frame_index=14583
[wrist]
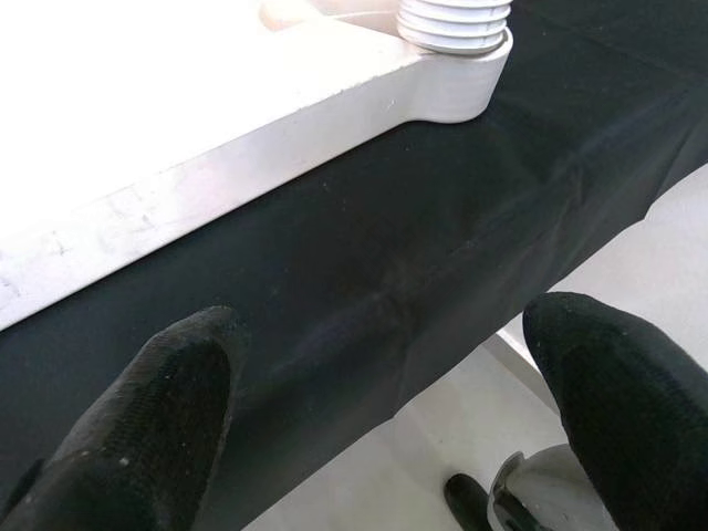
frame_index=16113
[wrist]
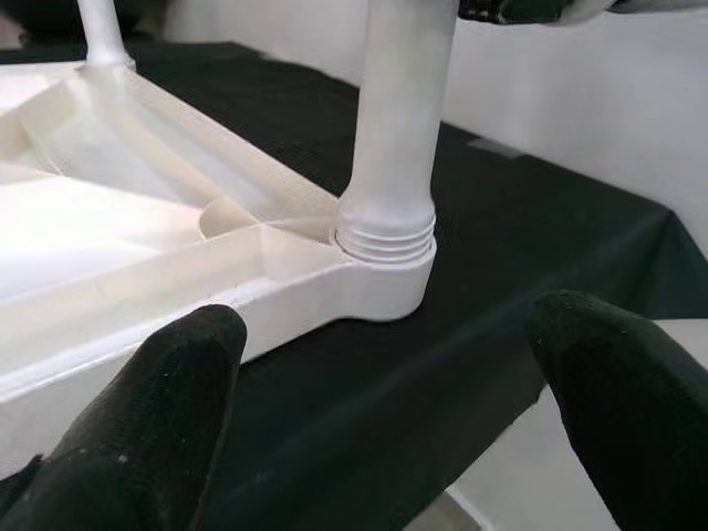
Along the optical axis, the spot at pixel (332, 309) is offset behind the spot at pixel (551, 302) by 13.7 centimeters.
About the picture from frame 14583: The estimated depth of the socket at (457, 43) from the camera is 21.0 centimeters.
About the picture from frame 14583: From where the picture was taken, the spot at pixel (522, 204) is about 21.3 centimeters away.
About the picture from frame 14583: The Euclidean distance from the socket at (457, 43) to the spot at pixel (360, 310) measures 13.3 centimeters.
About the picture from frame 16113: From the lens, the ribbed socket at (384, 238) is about 22.7 centimeters away.
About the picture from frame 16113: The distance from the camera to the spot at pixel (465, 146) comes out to 52.8 centimeters.
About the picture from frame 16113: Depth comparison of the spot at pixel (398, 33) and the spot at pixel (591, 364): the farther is the spot at pixel (398, 33).
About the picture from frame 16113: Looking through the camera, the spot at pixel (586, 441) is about 7.8 centimeters away.
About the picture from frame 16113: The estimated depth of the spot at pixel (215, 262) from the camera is 21.0 centimeters.
